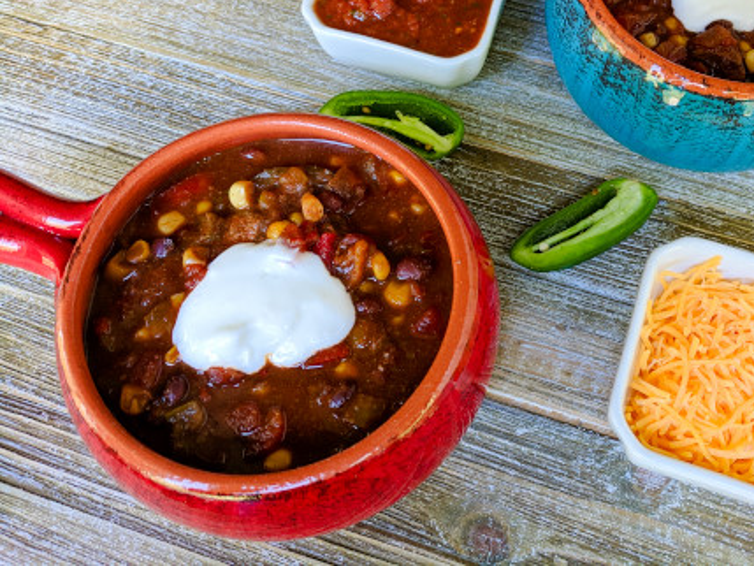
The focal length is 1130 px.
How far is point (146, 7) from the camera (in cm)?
51.0
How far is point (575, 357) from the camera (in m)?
0.426
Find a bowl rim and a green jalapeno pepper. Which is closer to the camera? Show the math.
Bowl rim: at (160, 176), depth ≈ 37.5 cm
Green jalapeno pepper: at (586, 225), depth ≈ 43.7 cm
Depths: 37.5 < 43.7
Closer to the camera: bowl rim
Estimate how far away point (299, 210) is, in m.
0.377
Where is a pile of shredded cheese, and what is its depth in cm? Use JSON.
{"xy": [742, 382], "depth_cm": 39.3}
